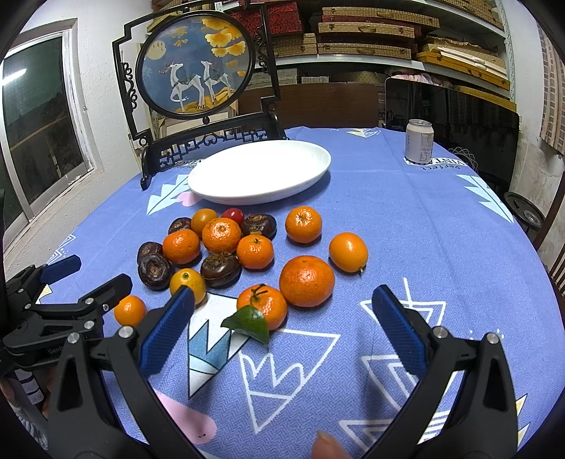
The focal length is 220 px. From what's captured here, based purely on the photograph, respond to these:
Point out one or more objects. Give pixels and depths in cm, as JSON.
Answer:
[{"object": "drink can", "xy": [419, 140], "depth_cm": 35.9}, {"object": "leafy tangerine", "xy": [262, 306], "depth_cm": 15.1}, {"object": "big orange", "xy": [306, 281], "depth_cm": 15.9}]

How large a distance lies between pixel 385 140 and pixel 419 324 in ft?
1.828

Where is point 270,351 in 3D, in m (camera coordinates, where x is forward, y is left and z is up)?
(0.148, 0.009, -0.099)

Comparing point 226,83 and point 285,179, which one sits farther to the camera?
point 226,83

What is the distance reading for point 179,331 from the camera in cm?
8.8

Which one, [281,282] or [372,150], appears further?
[372,150]

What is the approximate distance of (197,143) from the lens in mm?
512

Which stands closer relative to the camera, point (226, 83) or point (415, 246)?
point (415, 246)

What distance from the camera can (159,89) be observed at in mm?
396

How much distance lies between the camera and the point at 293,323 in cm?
16.7

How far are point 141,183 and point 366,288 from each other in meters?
0.516

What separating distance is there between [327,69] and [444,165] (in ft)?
3.243

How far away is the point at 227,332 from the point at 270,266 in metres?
0.083

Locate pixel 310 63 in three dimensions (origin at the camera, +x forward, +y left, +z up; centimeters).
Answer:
(96.9, -15.8, 90.4)

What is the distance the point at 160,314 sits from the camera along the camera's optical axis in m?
0.078

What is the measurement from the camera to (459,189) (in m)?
0.287

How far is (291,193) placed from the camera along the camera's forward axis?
0.294 meters

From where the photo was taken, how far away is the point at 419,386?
0.134 feet
